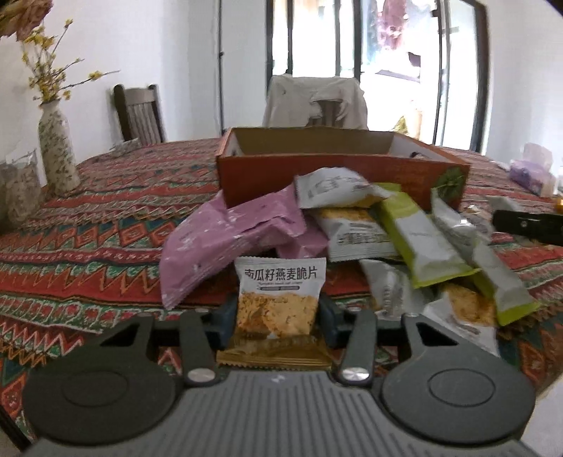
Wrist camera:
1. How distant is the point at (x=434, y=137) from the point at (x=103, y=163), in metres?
around 2.729 m
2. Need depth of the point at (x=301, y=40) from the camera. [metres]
around 1.755 m
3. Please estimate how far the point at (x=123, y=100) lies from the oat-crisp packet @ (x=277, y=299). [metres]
around 0.945 m
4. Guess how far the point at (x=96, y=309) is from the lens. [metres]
around 0.162 m
